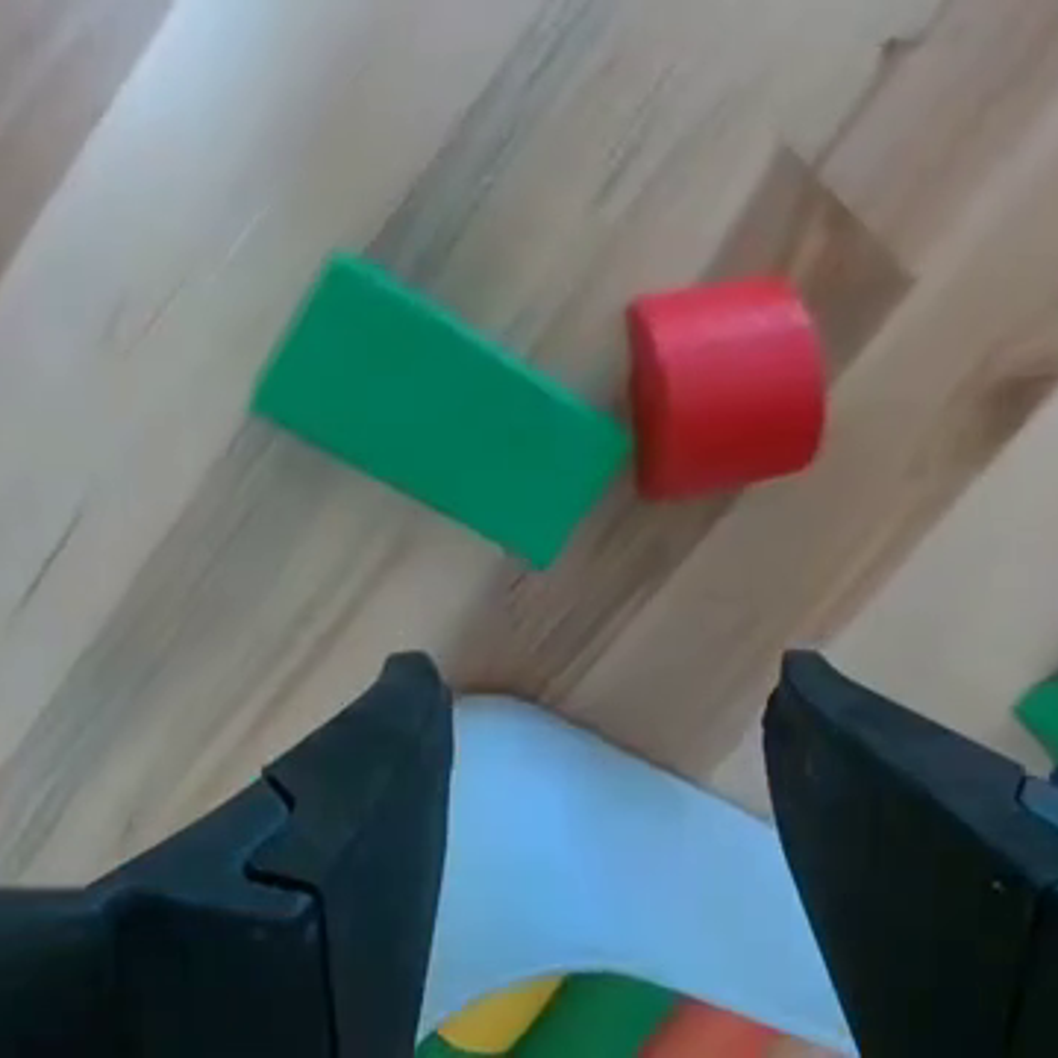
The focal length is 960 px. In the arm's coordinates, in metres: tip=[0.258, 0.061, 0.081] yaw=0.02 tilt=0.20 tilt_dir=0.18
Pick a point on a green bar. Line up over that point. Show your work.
Green bar: at (442, 407)
Spot straight below the gripper: (504, 536)
Gap right in the picture ≈ -0.010 m
Gap up in the picture ≈ 0.023 m
Picture right, in the arm's axes = (cos(yaw), sin(yaw)) = (cos(0.02), sin(0.02)) = (1.000, 0.020)
Picture up, in the arm's axes = (-sin(yaw), cos(yaw)) = (-0.020, 1.000)
Move = gap right · picture right + gap up · picture up = -0.010 · (1.000, 0.020) + 0.023 · (-0.020, 1.000) = (-0.010, 0.023) m
New position = tip + move = (0.258, 0.061) + (-0.010, 0.023) = (0.248, 0.084) m
Length of the move = √((-0.010)² + 0.023²) = 0.025 m
Lined up to begin with (within 0.02 m)? 0.025 ≥ 0.02, so no
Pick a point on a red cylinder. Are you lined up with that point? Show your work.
Red cylinder: at (724, 383)
Spot straight below the gripper: (504, 536)
Gap right in the picture ≈ 0.038 m
Gap up in the picture ≈ 0.026 m
Picture right, in the arm's axes = (cos(yaw), sin(yaw)) = (cos(0.02), sin(0.02)) = (1.000, 0.020)
Picture up, in the arm's axes = (-sin(yaw), cos(yaw)) = (-0.020, 1.000)
Move = gap right · picture right + gap up · picture up = 0.038 · (1.000, 0.020) + 0.026 · (-0.020, 1.000) = (0.037, 0.027) m
New position = tip + move = (0.258, 0.061) + (0.037, 0.027) = (0.295, 0.088) m
Length of the move = √(0.037² + 0.027²) = 0.046 m
Lined up (within 0.02 m)? 0.046 ≥ 0.02, so no
